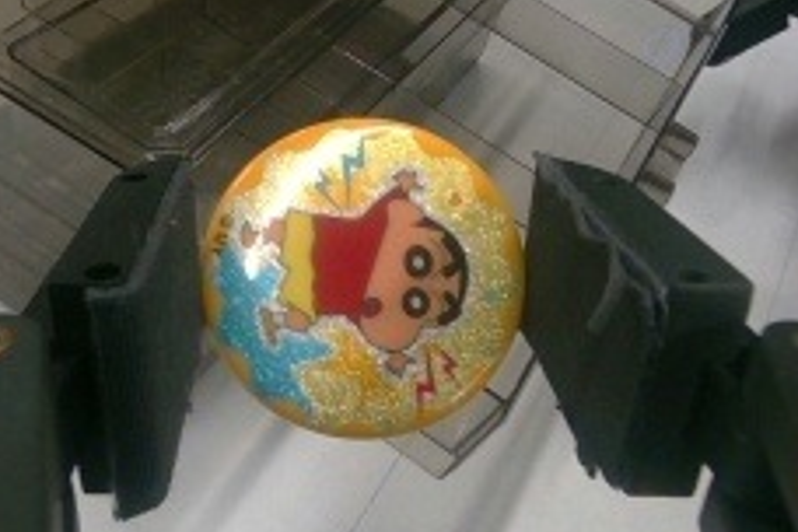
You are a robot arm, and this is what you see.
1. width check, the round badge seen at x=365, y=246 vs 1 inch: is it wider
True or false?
True.
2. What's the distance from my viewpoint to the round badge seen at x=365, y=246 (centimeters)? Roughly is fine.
9
